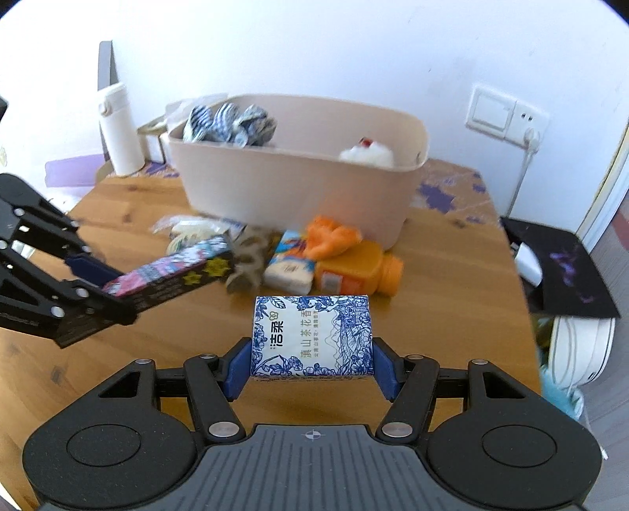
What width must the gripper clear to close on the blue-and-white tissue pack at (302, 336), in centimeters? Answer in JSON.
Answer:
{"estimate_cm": 3.3}
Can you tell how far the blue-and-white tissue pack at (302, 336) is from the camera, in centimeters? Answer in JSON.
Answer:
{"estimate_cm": 11.6}
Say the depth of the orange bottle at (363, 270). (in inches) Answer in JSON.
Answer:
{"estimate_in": 10.1}
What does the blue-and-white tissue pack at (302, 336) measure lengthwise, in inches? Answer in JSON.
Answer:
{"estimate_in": 1.9}
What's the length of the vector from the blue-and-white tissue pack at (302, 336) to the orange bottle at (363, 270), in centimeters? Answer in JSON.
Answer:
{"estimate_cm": 15.1}
